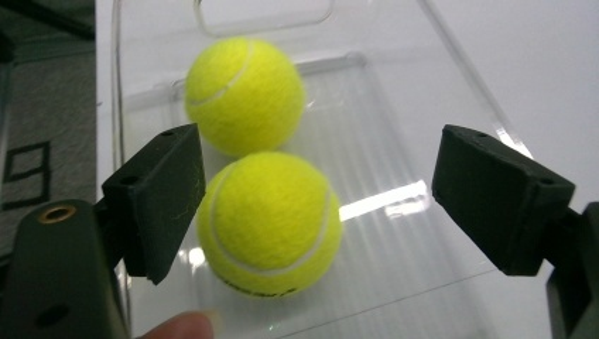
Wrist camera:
1. Would a 150 mm slot accommodate the yellow-green tennis ball at pixel (269,222) widthwise?
(A) No (B) Yes
(B) Yes
2. Where along the depth axis is the yellow-green tennis ball at pixel (269,222), counting from the camera?
(A) 250 mm (B) 513 mm (C) 1053 mm (D) 122 mm
(D) 122 mm
